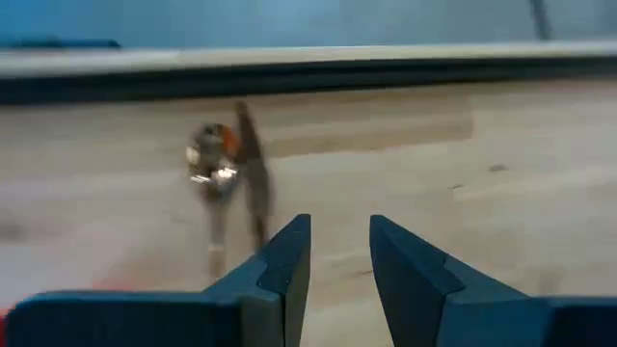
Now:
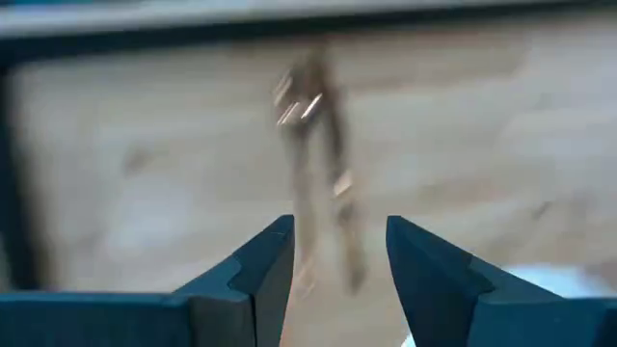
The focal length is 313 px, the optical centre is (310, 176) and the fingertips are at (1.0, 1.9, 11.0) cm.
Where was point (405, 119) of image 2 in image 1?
[339, 181]
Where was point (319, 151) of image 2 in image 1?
[240, 216]
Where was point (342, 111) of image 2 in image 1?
[267, 171]
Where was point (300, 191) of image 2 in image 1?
[216, 266]
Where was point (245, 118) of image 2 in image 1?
[159, 180]
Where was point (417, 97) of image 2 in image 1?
[353, 159]
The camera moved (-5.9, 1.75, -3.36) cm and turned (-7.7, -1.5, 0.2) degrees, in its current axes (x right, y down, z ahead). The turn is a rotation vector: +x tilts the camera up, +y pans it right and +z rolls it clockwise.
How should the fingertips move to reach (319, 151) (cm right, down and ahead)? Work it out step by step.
Match in image 1: (240, 216)
Lens distortion: small
Without the rotation = (240, 216) rotated by (7.7, 1.5, -0.2) degrees = (249, 174)
Parallax in x = 249 - 319 = -70 px
Pixels from centre = 249 - 310 = -61 px
Depth = (focal length * move right - pixels from centre * move ahead) / parallax = (313 * (-5.9) - (-61) * (-3.36)) / (-70) = (-1846.7 - 204.96) / (-70) = -2051.66 / (-70) = 29.3 cm
Right of the camera = (x - centre x) * depth / focal length = (319 - 310) * 29.3 / 313 = 0.8 cm
Down from the camera = (y - centre y) * depth / focal length = (151 - 176) * 29.3 / 313 = -2.3 cm
Offset = (right, down, depth) - fingertips = (0.8, -2.3, 29.3) - (1.0, 1.9, 11.0) = (-0.2, -4.2, 18.3) cm
Would the fingertips close on that exact spot? no
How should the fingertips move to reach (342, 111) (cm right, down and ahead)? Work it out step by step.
Match in image 1: (267, 171)
Lens distortion: small
Without the rotation = (267, 171) rotated by (7.7, 1.5, -0.2) degrees = (275, 129)
Parallax in x = 275 - 342 = -67 px
Pixels from centre = 275 - 310 = -35 px
Depth = (focal length * move right - pixels from centre * move ahead) / parallax = (313 * (-5.9) - (-35) * (-3.36)) / (-67) = (-1846.7 - 117.6) / (-67) = -1964.3 / (-67) = 29.3 cm
Right of the camera = (x - centre x) * depth / focal length = (342 - 310) * 29.3 / 313 = 3.0 cm
Down from the camera = (y - centre y) * depth / focal length = (111 - 176) * 29.3 / 313 = -6.1 cm
Offset = (right, down, depth) - fingertips = (3.0, -6.1, 29.3) - (1.0, 1.9, 11.0) = (2.0, -8.0, 18.3) cm
Would the fingertips close on that exact spot? no
